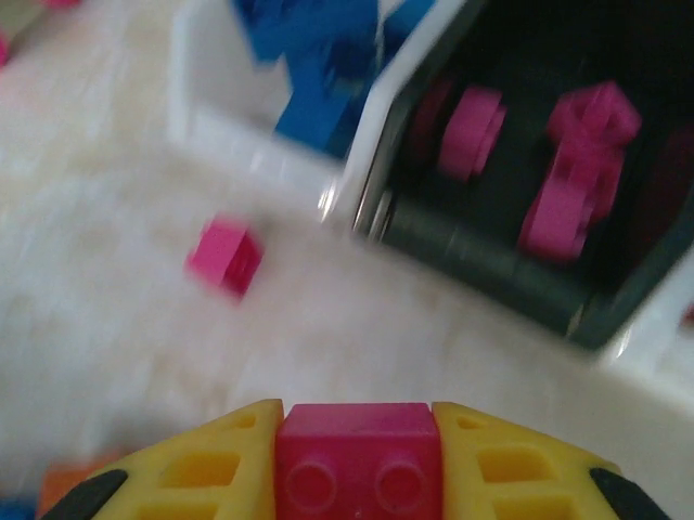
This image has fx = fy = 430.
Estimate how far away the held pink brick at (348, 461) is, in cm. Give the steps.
Physical size ~ 3.0 cm
Edges: (275, 461), (440, 461)
Size in pixels = 440 - 275 = 165 px
Distance = focal length * physical size / size in pixels = 430 * 3.0 / 165 = 7.8 cm
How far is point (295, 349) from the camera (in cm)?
21.6
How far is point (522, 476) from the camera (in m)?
0.072
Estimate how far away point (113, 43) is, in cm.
31.9
